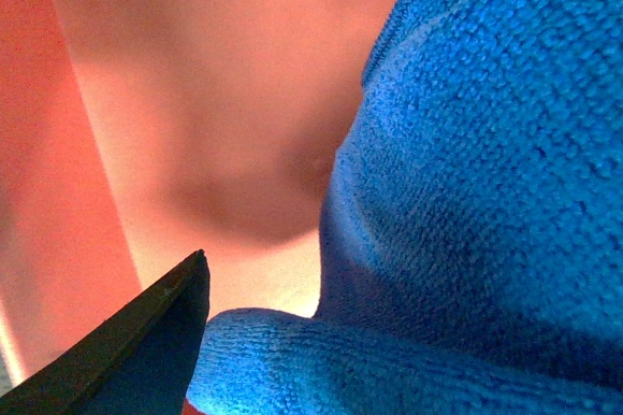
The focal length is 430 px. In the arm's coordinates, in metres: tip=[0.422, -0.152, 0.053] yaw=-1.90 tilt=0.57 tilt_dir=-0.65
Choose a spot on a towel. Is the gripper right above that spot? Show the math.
Towel: pixel (516, 169)
Going straight down, the gripper lands at: (377, 260)
Gap right in the picture ≈ 0.010 m
Gap up in the picture ≈ 0.021 m
Picture right, in the arm's axes = (cos(yaw), sin(yaw)) = (cos(-1.90), sin(-1.90)) = (-0.323, -0.946)
Picture up, in the arm's axes = (-sin(yaw), cos(yaw)) = (0.946, -0.323)
Move = gap right × picture right + gap up × picture up = 0.010 × (-0.323, -0.946) + 0.021 × (0.946, -0.323) = (0.017, -0.016) m
Goal = tip + move = (0.422, -0.152) + (0.017, -0.016) = (0.439, -0.168) m
Length of the move = √(0.017² + (-0.016)²) = 0.023 m
Lined up (within 0.02 m)? 0.023 ≥ 0.02, so no
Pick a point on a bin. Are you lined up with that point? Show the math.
Bin: pixel (214, 61)
Going straight down, the gripper lands at: (377, 260)
Gap right in the picture ≈ -0.051 m
Gap up in the picture ≈ 0.078 m
Picture right, in the arm's axes = (cos(yaw), sin(yaw)) = (cos(-1.90), sin(-1.90)) = (-0.323, -0.946)
Picture up, in the arm's axes = (-sin(yaw), cos(yaw)) = (0.946, -0.323)
Move = gap right × picture right + gap up × picture up = -0.051 × (-0.323, -0.946) + 0.078 × (0.946, -0.323) = (0.090, 0.023) m
Goal = tip + move = (0.422, -0.152) + (0.090, 0.023) = (0.512, -0.129) m
Length of the move = √(0.090² + 0.023²) = 0.093 m
Lined up (within 0.02 m)? 0.093 ≥ 0.02, so no
